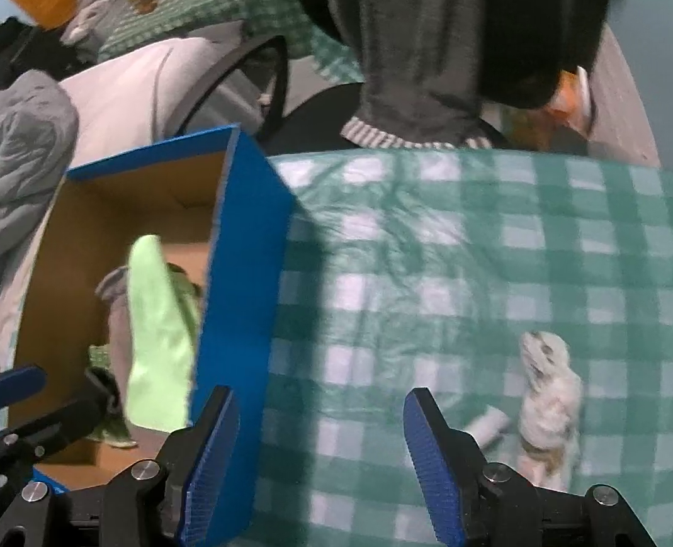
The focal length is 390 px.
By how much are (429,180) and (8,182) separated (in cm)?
112.5

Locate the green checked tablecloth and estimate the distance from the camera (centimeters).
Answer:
(525, 246), 29.3 centimeters

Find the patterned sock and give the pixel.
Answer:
[550,397]

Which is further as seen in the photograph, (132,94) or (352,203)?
(132,94)

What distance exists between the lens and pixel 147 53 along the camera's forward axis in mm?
1058

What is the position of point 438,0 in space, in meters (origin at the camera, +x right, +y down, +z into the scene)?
(0.145, -0.383, 0.433)

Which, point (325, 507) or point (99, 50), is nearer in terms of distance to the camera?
point (325, 507)

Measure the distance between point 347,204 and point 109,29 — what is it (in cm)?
202.3

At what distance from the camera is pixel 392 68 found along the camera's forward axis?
0.58 meters

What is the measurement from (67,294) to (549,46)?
62.1 cm

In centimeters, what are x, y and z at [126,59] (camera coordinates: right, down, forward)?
(-73.5, -78.7, 109.6)

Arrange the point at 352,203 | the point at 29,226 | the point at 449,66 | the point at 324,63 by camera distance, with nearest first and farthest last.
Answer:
the point at 352,203 < the point at 449,66 < the point at 29,226 < the point at 324,63

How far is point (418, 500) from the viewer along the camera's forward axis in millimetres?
250

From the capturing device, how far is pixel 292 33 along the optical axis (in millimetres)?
1355

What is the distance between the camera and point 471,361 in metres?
0.28

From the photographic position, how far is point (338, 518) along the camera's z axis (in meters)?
0.26

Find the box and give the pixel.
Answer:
[242, 296]

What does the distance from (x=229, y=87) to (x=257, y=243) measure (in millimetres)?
1095

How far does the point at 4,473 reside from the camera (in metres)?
0.09

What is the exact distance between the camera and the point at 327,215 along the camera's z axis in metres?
0.35
